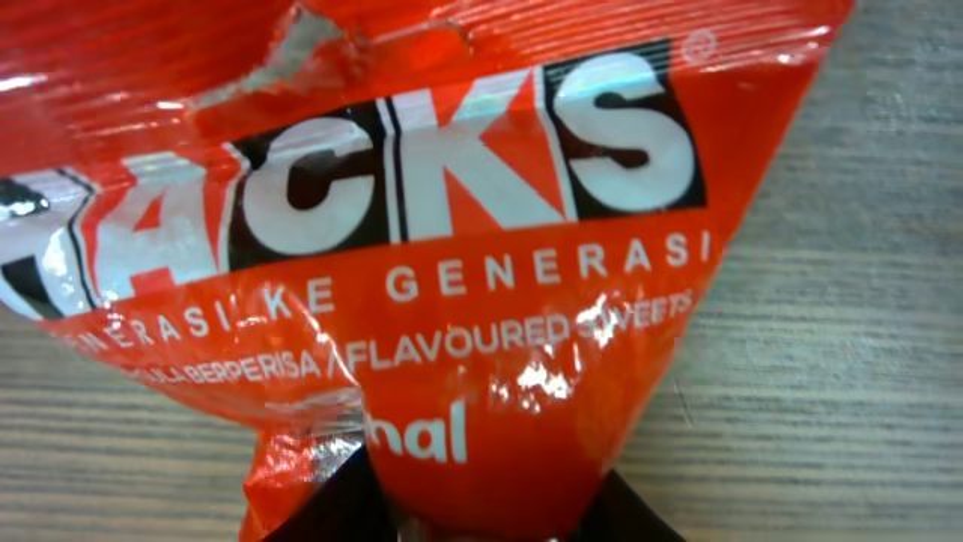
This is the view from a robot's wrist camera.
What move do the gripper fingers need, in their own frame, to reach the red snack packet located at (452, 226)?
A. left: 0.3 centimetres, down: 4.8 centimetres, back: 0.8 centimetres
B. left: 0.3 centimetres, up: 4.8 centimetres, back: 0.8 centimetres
B.
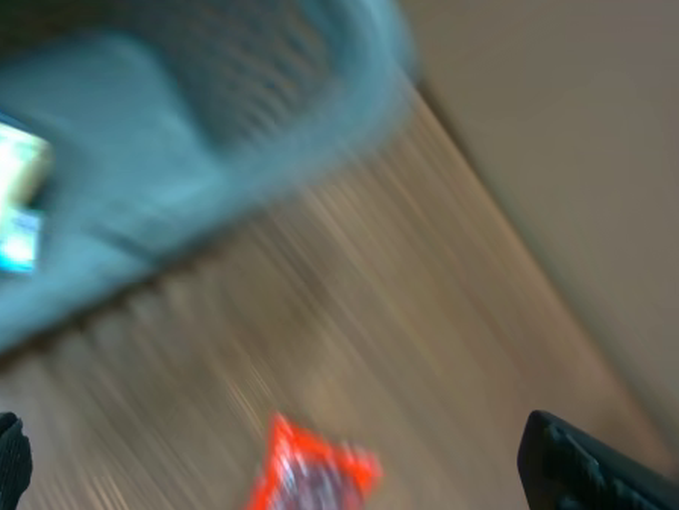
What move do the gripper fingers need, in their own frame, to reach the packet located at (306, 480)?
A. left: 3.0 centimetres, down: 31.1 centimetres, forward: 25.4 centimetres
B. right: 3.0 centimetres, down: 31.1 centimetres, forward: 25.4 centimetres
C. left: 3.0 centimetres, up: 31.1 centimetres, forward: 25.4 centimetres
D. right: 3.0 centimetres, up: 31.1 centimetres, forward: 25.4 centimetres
B.
